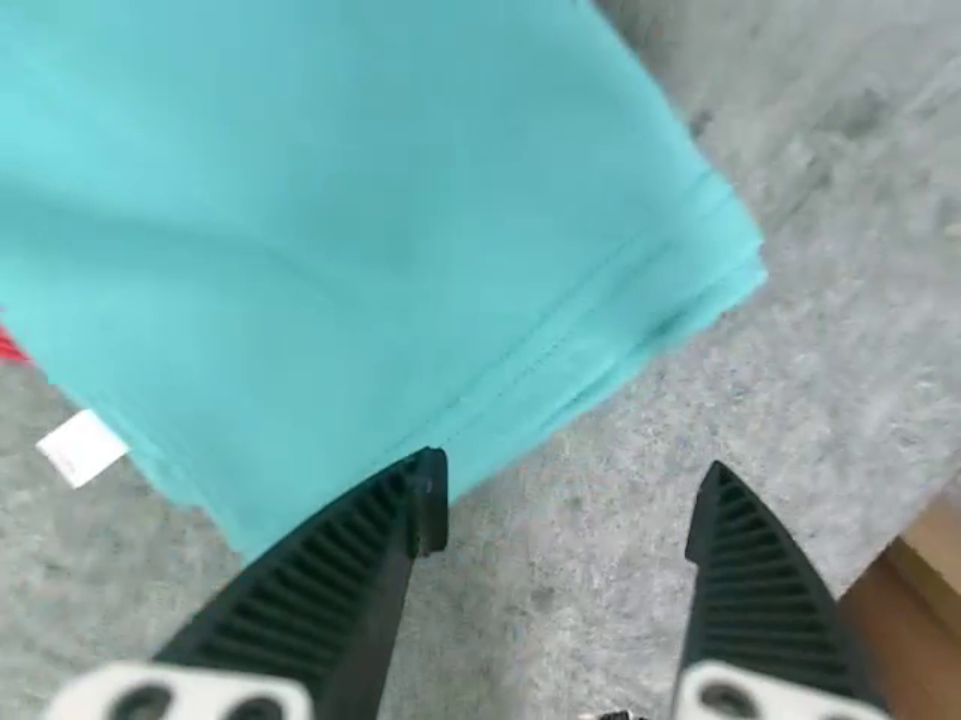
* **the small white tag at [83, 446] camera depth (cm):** 16
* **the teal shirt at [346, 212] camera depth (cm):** 16
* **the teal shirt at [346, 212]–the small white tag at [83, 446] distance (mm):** 82
